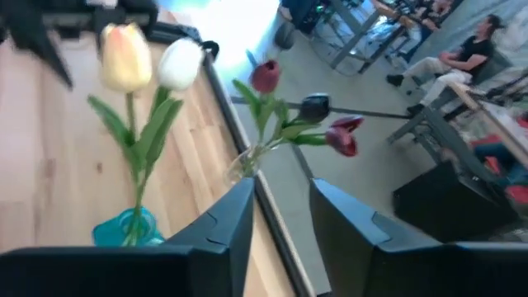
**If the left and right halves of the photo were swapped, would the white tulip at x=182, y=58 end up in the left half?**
no

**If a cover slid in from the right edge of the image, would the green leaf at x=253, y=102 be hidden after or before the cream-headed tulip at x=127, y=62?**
before

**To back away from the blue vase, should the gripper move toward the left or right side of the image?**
right

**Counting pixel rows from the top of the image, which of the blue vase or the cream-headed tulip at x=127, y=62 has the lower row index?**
the cream-headed tulip

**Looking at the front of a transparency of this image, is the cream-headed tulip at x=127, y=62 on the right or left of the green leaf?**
left

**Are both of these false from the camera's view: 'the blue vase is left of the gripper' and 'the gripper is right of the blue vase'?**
no

